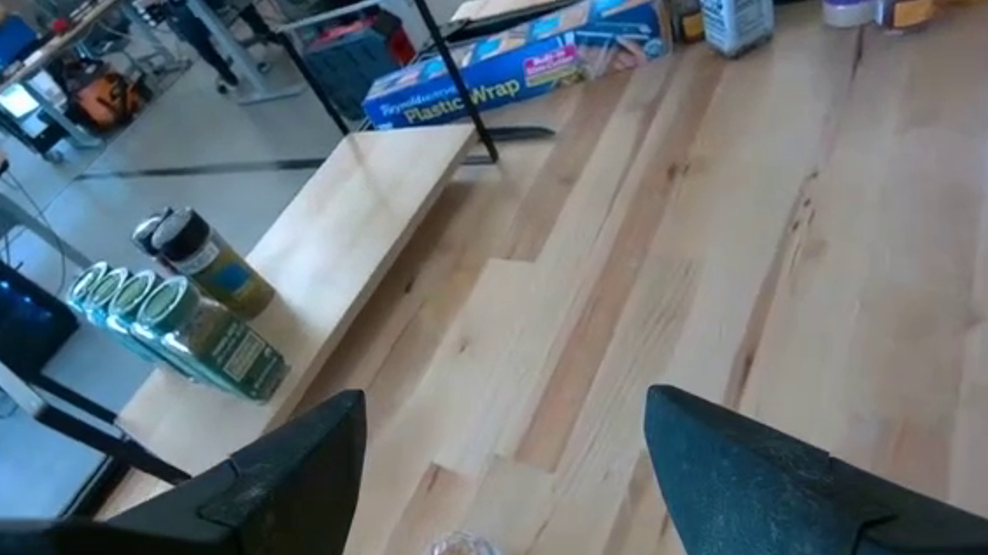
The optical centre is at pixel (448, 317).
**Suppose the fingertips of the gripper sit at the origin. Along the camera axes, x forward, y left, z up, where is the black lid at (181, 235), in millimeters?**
[344, 224, 84]

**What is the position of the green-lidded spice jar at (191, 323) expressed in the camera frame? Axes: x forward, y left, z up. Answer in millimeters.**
[384, 173, -4]

